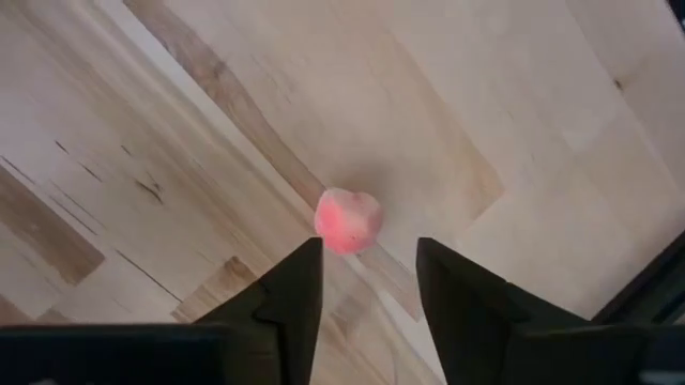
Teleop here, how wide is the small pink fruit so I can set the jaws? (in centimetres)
3.0

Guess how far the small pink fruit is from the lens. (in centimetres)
15.3

